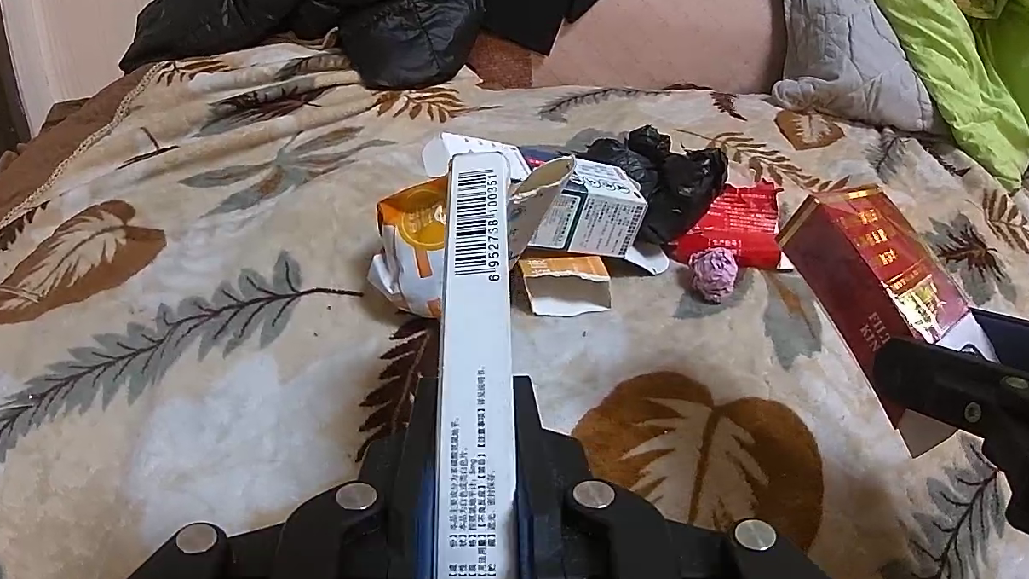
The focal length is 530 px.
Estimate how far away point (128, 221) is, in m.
0.32
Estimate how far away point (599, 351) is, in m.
0.25
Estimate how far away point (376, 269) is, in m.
0.24
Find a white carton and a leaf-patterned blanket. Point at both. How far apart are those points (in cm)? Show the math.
White carton: at (475, 426), depth ≈ 9.1 cm
Leaf-patterned blanket: at (196, 357), depth ≈ 22.3 cm
Difference across the image ≈ 13.5 cm
Depth difference = 22.3 - 9.1 = 13.2 cm
Total distance = √(difference across the image² + depth difference²) = √(13.5² + 13.2²) = 18.9 cm
